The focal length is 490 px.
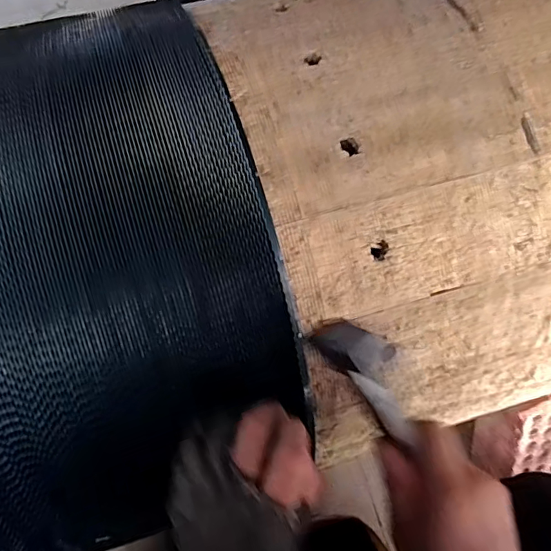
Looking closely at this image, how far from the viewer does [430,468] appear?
0.351 metres

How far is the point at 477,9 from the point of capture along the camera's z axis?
462 millimetres

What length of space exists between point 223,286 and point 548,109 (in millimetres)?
319

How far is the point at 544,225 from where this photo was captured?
44.1 cm

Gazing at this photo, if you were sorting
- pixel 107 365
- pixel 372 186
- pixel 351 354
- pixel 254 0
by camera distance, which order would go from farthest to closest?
pixel 254 0, pixel 372 186, pixel 107 365, pixel 351 354

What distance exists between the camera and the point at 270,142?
1.262 feet

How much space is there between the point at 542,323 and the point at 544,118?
0.605ft

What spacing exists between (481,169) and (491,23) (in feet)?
0.487

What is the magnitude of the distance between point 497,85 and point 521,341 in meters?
0.231

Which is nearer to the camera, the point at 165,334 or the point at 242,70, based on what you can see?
the point at 165,334

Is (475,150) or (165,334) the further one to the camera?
(475,150)

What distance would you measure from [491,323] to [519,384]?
123 millimetres

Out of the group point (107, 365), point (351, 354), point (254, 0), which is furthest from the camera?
point (254, 0)

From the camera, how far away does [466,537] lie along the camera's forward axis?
1.139ft

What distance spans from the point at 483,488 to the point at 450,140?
0.262 meters

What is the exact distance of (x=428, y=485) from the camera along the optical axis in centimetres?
35.0

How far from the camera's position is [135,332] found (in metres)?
0.359

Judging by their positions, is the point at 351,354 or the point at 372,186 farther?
the point at 372,186

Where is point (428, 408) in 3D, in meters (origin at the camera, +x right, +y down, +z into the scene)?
(0.145, 0.126, 0.502)

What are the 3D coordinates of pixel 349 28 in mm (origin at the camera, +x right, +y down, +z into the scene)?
(66, -225, 438)

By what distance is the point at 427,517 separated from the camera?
349 millimetres

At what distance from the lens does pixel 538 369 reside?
526mm

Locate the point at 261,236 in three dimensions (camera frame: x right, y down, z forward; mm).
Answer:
(-12, -31, 377)
